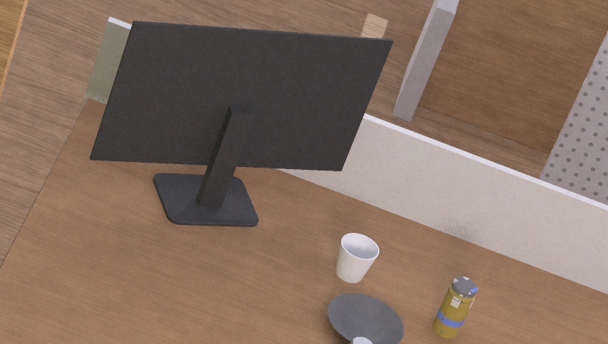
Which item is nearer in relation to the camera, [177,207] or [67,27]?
[177,207]

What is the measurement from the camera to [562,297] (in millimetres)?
5326

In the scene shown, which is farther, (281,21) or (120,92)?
(281,21)

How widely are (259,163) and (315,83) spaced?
0.238m

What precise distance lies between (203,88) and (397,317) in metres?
0.656

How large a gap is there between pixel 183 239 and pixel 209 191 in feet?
0.453

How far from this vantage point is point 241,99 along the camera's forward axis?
502.3cm

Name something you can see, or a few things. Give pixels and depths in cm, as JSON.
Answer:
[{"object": "plate", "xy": [365, 319], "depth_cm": 503.9}, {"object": "monitor", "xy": [234, 109], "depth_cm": 501.8}]

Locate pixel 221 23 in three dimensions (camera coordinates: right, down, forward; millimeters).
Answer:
(-251, -451, 7015)

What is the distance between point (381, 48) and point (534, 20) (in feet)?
5.861

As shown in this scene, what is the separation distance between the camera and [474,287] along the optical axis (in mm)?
5018

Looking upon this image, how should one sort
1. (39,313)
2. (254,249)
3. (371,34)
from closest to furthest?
(39,313)
(254,249)
(371,34)

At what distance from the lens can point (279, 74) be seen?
5009 millimetres

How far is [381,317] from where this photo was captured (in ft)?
16.581

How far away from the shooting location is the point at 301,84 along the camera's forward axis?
5047mm

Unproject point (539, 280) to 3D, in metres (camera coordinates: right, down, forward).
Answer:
(0.545, 0.251, 5.351)

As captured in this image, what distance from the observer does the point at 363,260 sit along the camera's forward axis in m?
5.075

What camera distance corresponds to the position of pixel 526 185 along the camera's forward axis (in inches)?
207.42
